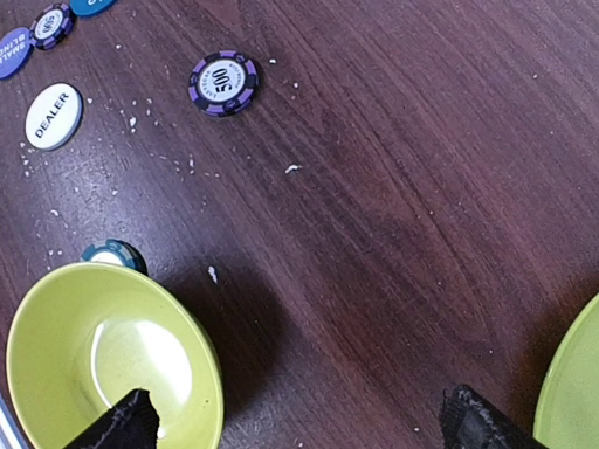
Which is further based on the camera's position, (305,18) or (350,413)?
(305,18)

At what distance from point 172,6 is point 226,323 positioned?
0.672ft

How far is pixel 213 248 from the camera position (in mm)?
204

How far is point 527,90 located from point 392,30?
3.53 inches

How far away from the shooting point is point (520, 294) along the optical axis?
187mm

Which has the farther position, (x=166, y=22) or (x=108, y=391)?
(x=166, y=22)

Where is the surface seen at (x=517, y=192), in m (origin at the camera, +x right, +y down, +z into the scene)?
(0.120, -0.016, 0.195)

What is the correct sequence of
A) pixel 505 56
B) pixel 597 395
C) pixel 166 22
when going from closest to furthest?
pixel 597 395 → pixel 505 56 → pixel 166 22

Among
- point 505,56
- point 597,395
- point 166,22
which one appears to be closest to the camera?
point 597,395

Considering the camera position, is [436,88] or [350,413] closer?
[350,413]

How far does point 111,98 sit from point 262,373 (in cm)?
18.6

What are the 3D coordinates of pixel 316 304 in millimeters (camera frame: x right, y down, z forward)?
(8, 40, 196)

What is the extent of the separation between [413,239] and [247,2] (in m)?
0.176

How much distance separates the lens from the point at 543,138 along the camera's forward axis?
0.648 feet

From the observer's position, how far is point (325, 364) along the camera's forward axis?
0.626 ft

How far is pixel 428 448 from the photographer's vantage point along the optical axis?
7.08 inches

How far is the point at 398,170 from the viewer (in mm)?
202

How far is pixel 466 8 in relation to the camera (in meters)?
0.213

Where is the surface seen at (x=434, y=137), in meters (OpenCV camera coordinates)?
(0.073, -0.046, 0.203)

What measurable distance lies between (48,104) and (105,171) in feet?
0.241

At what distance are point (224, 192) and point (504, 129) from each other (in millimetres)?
161

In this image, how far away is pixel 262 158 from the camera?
0.208 metres

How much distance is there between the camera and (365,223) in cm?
19.9
